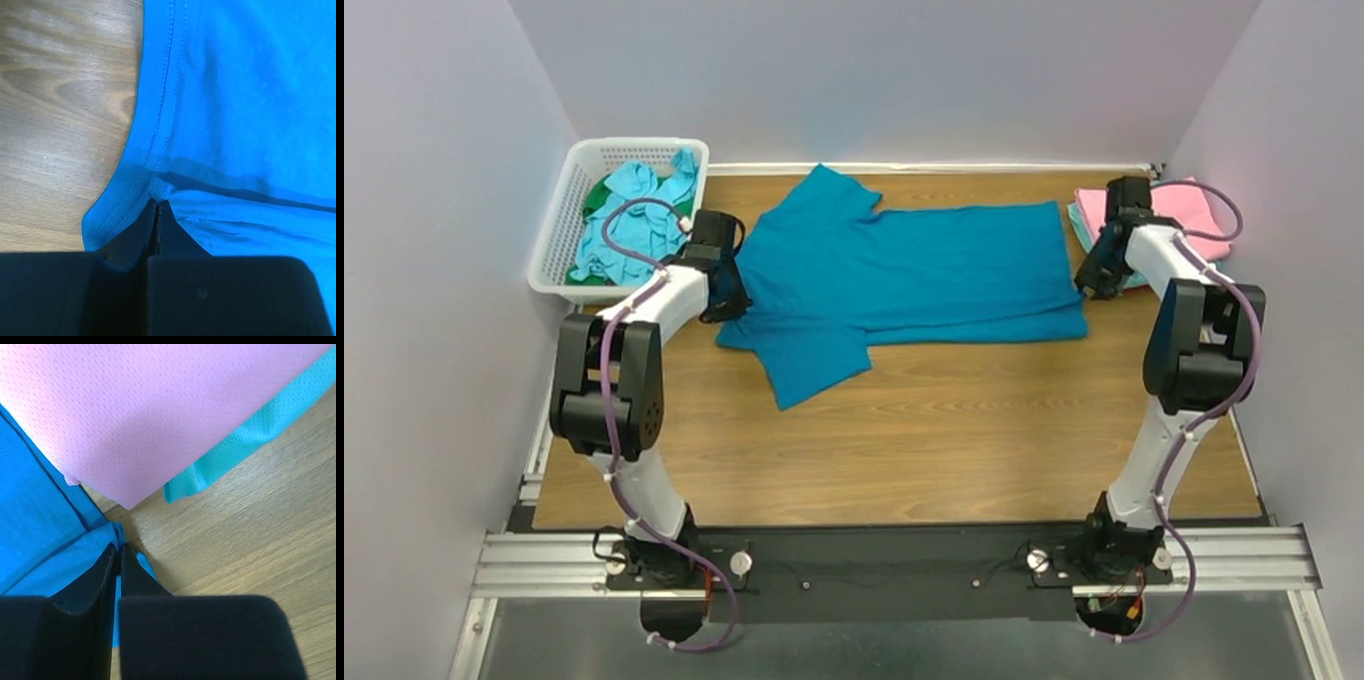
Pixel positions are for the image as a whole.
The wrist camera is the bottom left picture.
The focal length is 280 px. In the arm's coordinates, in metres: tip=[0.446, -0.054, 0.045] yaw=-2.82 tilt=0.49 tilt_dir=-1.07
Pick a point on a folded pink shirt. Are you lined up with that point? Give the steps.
Folded pink shirt: pixel (142, 407)
Going straight down, the gripper lands at: (124, 528)
Offset right in the image ≈ 0.015 m
Offset up in the image ≈ 0.073 m
Image right, in the arm's axes = (cos(yaw), sin(yaw)) = (cos(-2.82), sin(-2.82)) = (-0.949, -0.316)
Image up, in the arm's axes = (-sin(yaw), cos(yaw)) = (0.316, -0.949)
Move = offset right × image right + offset up × image up = 0.015 × (-0.949, -0.316) + 0.073 × (0.316, -0.949) = (0.009, -0.074) m
Goal = tip + move = (0.446, -0.054) + (0.009, -0.074) = (0.455, -0.128) m
Distance to move = √(0.009² + (-0.074)²) = 0.075 m
Lined up (within 0.02 m)? 0.075 ≥ 0.02, so no
